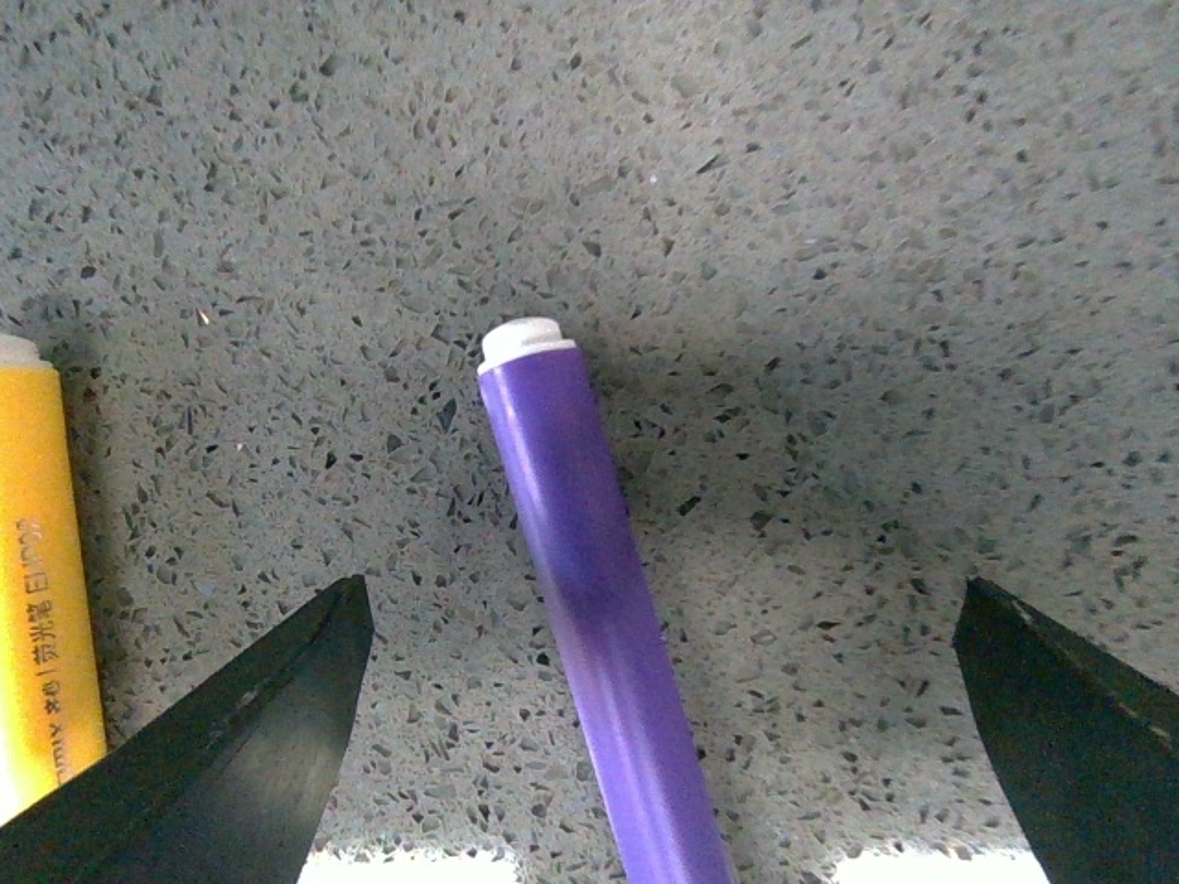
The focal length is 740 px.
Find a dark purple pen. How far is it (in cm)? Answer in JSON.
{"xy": [535, 376], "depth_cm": 10.0}
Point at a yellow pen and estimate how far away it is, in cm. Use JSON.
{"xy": [50, 708], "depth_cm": 11.2}
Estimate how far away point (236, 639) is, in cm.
11.9
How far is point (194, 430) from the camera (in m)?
0.118
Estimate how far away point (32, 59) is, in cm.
12.1
